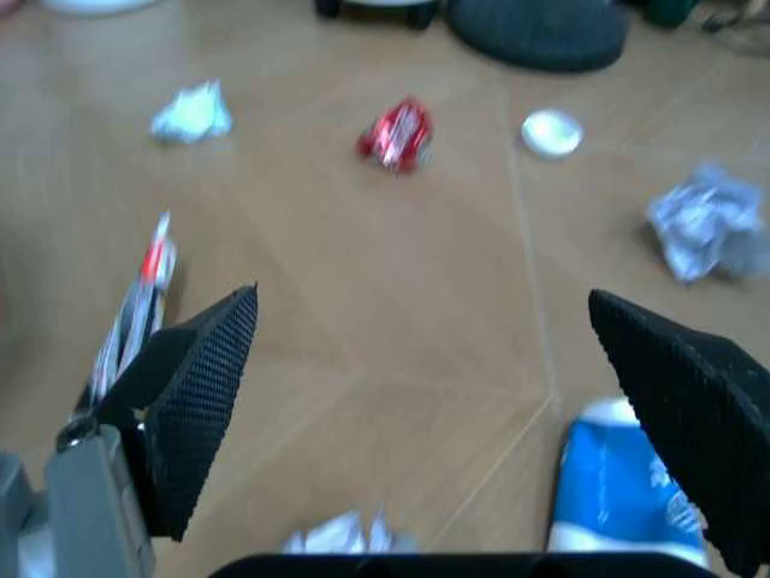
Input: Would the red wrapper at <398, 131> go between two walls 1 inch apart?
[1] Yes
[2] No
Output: 2
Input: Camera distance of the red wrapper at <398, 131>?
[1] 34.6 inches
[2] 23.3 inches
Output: 2
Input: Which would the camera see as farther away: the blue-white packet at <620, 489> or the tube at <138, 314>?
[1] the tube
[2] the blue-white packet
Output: 1
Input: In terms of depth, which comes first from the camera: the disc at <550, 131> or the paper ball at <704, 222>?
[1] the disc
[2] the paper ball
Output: 2
